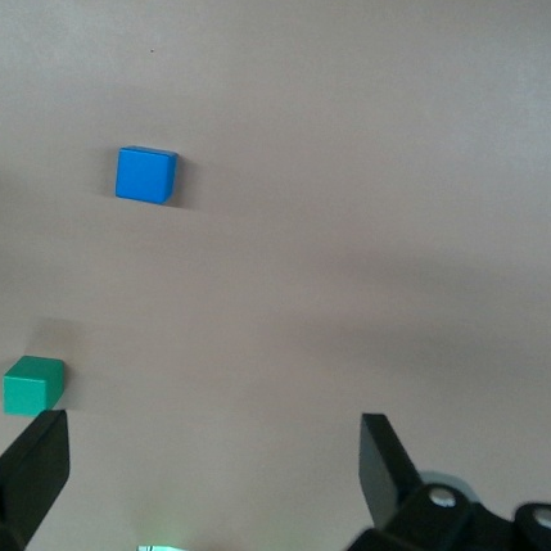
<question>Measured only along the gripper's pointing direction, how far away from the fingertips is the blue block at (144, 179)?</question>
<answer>34.0 centimetres</answer>
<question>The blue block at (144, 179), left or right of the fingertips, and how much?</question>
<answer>left: 9.2 centimetres</answer>
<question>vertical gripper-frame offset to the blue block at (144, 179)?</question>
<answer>up: 8.6 centimetres</answer>
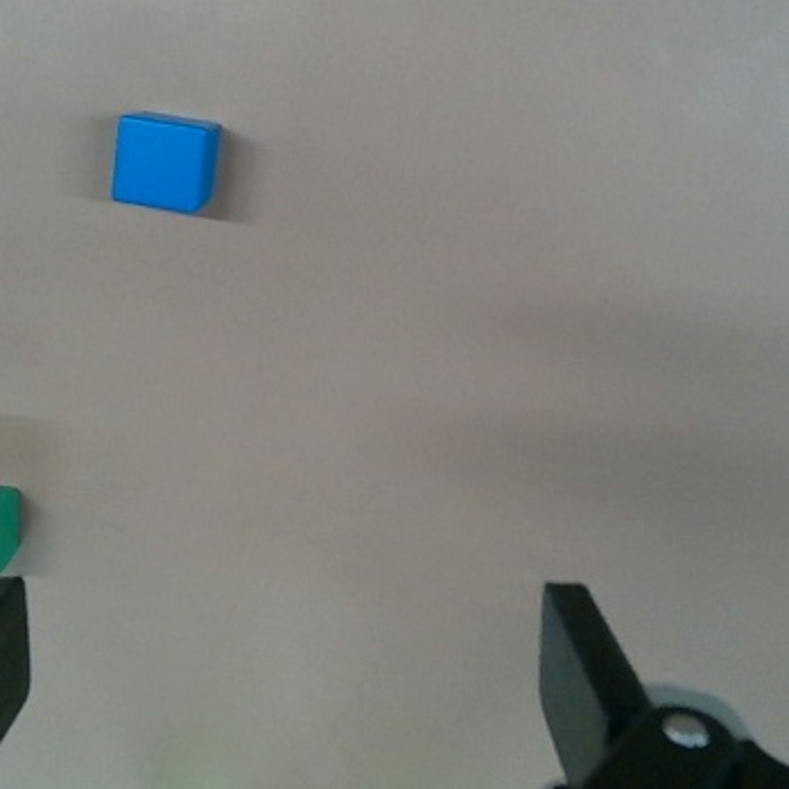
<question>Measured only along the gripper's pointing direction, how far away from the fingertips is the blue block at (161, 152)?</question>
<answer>33.8 centimetres</answer>
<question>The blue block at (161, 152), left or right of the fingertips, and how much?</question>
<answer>left: 9.2 centimetres</answer>
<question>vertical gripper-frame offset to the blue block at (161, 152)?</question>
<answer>up: 9.6 centimetres</answer>
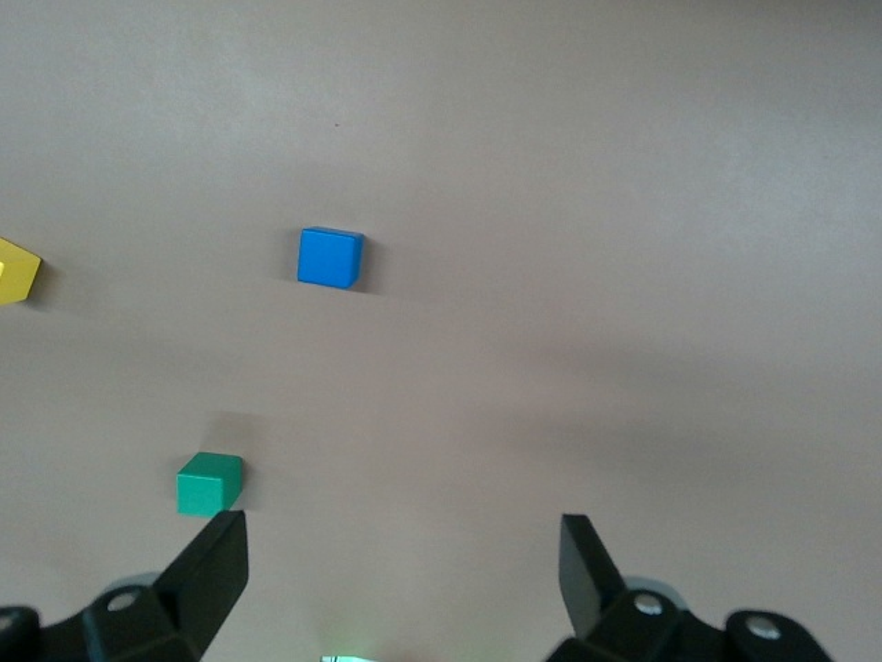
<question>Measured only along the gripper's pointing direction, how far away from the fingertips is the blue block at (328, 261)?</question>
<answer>33.9 centimetres</answer>
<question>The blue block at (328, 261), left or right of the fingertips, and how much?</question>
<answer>left: 9.2 centimetres</answer>
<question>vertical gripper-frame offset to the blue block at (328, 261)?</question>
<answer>up: 8.7 centimetres</answer>
